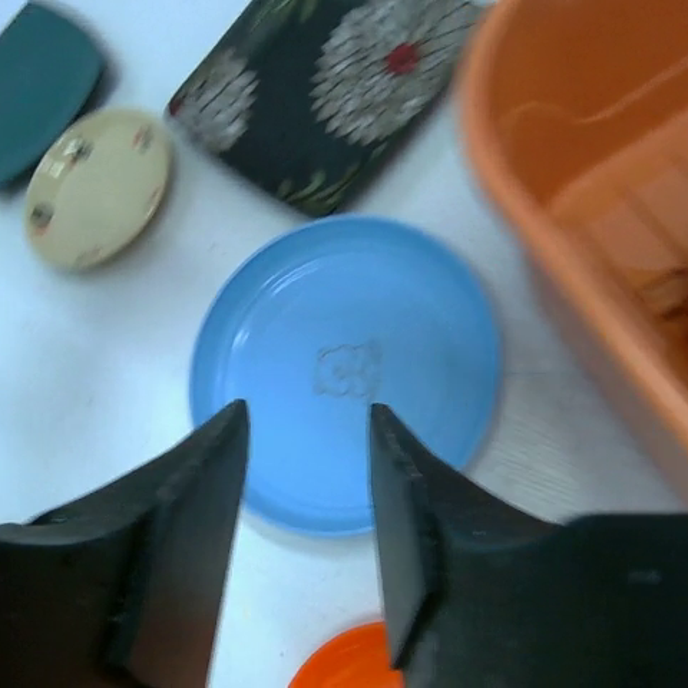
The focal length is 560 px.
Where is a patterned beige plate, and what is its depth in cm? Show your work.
Pixel: (95, 188)
Endpoints: (34, 251), (162, 123)
Apparent size = √((162 − 34)² + (251 − 123)²) = 181 px
Physical size ≈ 15.5 cm
Distance from the camera = focal length × physical size / apparent size = 560 × 15.5 / 181 = 48.0 cm
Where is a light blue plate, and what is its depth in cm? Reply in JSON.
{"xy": [346, 366], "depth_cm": 36.1}
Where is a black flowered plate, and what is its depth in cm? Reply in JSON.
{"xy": [324, 86], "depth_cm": 42.1}
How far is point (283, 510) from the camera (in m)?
0.332
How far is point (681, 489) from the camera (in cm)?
27.7
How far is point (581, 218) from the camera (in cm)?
31.2
